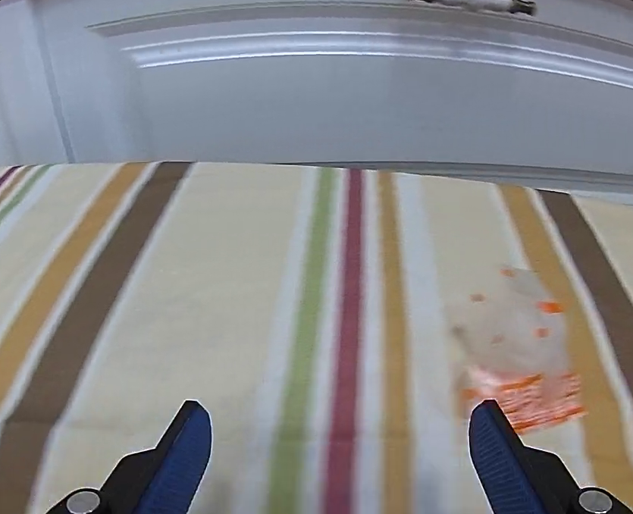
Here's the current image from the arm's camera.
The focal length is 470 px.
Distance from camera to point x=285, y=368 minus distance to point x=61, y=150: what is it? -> about -9 inches
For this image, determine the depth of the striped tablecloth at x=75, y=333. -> about 9 inches
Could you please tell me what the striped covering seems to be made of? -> Woven fabric
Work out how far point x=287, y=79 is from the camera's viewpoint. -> about 16 inches
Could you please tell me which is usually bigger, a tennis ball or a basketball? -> A basketball
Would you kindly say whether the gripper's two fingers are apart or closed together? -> The two fingers are apart, with a gap between them.
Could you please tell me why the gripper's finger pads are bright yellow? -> They're actually dark blue.
